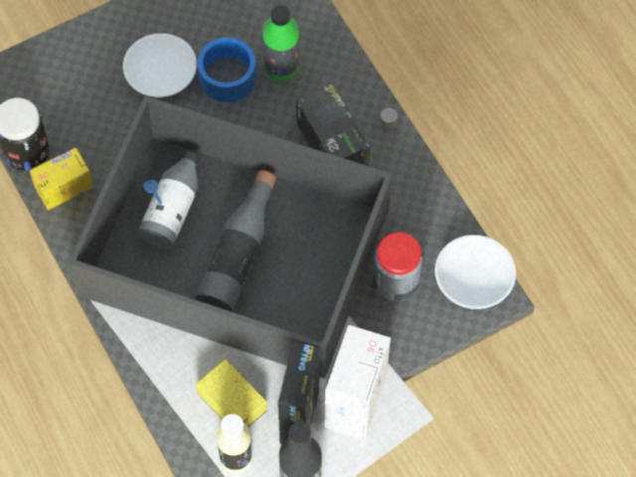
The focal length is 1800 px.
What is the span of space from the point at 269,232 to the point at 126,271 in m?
0.23

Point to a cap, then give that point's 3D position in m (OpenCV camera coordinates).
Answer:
(389, 117), at (0.113, -0.192, 2.854)

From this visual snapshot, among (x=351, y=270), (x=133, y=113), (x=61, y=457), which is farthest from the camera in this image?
(x=61, y=457)

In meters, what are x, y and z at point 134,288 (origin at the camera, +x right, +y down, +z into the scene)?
(-0.268, 0.073, 2.629)

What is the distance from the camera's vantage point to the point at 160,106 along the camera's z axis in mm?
2750

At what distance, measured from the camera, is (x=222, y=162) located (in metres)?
2.84

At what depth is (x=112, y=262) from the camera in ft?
9.06

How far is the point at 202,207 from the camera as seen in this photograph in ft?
9.20

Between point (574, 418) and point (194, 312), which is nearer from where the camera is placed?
point (194, 312)

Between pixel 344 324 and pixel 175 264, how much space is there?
279 millimetres

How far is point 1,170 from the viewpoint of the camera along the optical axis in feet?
11.57

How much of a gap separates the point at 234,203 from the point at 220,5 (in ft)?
1.21

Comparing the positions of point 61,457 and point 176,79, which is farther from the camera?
point 61,457

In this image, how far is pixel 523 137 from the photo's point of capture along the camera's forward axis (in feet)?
11.69

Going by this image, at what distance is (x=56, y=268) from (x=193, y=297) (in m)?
0.77

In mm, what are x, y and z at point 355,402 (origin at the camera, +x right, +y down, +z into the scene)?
(52, 230, 2515)

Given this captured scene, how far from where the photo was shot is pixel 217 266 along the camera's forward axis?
2.70 metres

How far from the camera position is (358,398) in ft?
8.20
